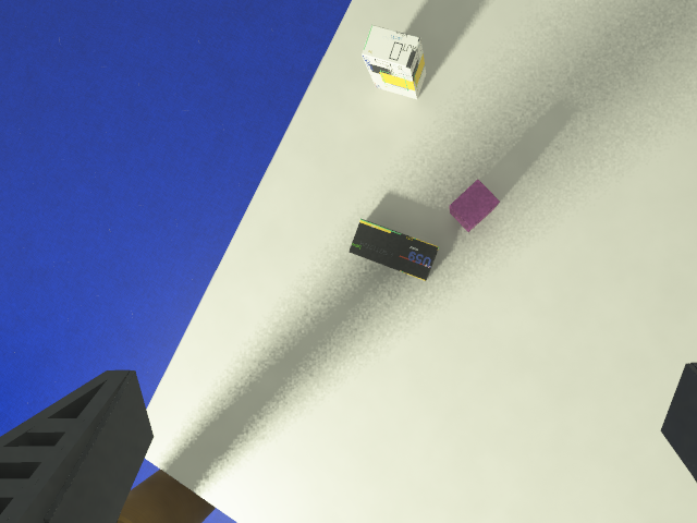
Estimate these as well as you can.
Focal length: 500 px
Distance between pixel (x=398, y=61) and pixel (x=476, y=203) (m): 0.131
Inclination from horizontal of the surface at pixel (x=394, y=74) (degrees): 90
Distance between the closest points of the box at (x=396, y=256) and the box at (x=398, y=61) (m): 0.126
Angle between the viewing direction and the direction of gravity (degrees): 12
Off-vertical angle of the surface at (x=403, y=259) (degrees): 90
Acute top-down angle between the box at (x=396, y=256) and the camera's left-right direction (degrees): 20
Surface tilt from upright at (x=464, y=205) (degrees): 90
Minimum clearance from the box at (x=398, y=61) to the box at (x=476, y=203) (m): 0.104
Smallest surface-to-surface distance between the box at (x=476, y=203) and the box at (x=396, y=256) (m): 0.029
